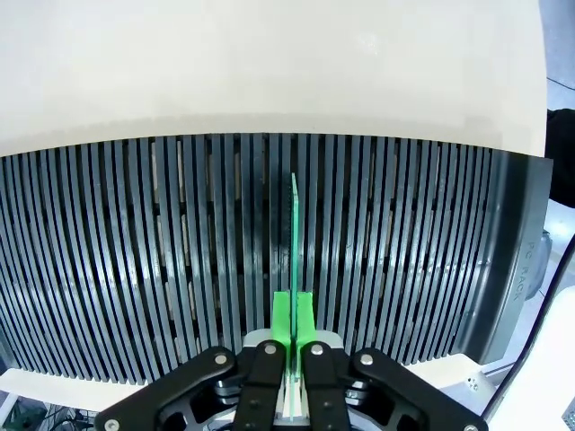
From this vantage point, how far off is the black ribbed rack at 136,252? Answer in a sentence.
It's about 0.183 m away.
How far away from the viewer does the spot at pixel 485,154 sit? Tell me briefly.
0.192 m.
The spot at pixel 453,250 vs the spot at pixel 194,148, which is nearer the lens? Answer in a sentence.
The closer one is the spot at pixel 194,148.
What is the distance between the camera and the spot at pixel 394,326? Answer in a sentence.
It's roughly 0.224 m from the lens.
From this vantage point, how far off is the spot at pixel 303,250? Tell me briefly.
0.193 m.
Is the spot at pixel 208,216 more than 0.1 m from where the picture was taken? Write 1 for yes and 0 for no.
1
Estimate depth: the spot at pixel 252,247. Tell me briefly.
0.190 m or so.
